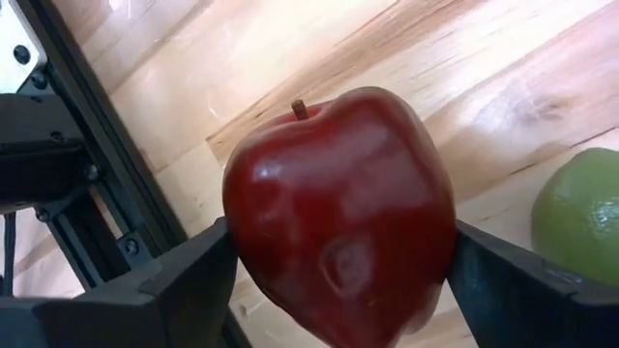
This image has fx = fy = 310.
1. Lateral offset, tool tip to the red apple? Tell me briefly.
From here, 0.3 centimetres left.
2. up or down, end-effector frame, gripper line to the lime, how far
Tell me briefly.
That's 1.0 centimetres up, gripper frame.
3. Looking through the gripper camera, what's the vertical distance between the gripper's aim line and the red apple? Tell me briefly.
1.8 centimetres up relative to the gripper axis.
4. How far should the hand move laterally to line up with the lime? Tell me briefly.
Close to 6.9 centimetres right.
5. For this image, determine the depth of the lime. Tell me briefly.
The camera is 9.2 centimetres from the lime.
